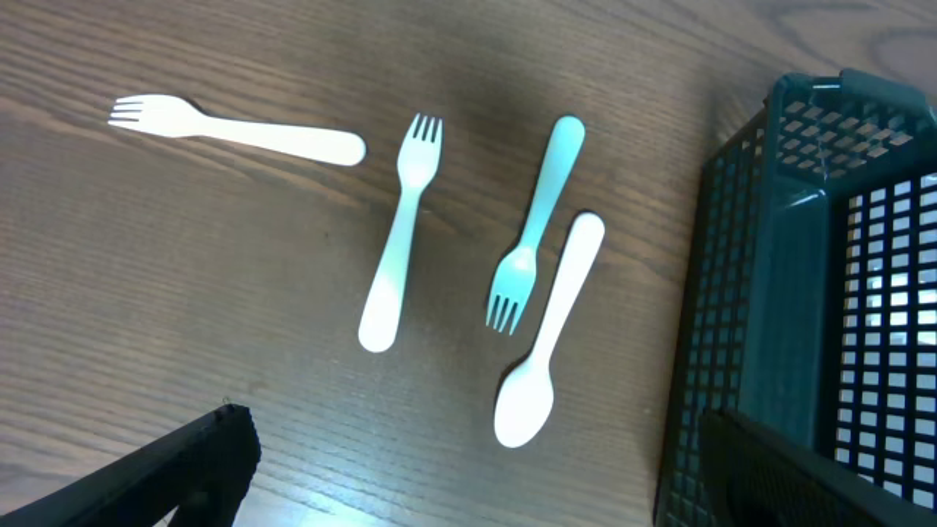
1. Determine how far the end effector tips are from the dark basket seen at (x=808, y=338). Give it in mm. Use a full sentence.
The gap from the gripper tips to the dark basket seen at (x=808, y=338) is around 331 millimetres.
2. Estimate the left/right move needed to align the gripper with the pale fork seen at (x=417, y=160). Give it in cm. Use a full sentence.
The side-to-side move that centers the gripper on the pale fork seen at (x=417, y=160) is 4 centimetres left.
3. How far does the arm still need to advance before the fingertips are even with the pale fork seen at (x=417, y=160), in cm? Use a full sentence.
Along the gripper's pointing direction, the pale fork seen at (x=417, y=160) lies ahead of the fingertips by 24 centimetres.
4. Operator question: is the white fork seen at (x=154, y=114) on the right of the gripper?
nope
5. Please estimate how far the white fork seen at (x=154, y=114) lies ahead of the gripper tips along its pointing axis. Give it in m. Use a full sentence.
The fingertips would come level with the white fork seen at (x=154, y=114) after a forward move of 0.24 metres.
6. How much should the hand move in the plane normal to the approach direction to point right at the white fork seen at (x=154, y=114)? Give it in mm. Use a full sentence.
The in-plane displacement from the gripper axis to the white fork seen at (x=154, y=114) amounts to 201 millimetres left and 26 millimetres up.
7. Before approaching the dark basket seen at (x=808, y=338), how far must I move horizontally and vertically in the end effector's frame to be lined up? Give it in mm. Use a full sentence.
To line the gripper up with the dark basket seen at (x=808, y=338) in its own frame, it should move 235 millimetres right and 119 millimetres down.
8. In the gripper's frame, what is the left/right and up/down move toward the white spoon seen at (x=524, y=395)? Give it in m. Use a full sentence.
The sideways and vertical offset from the gripper's axis to the white spoon seen at (x=524, y=395) is 0.03 metres right and 0.13 metres down.
